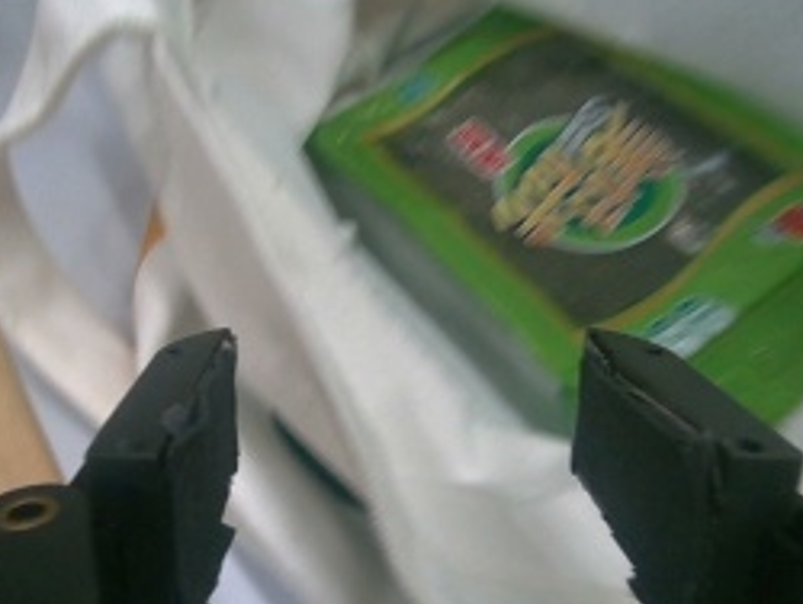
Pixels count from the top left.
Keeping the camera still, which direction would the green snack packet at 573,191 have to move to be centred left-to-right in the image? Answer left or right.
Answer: left
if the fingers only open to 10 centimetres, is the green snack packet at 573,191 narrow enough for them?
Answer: no
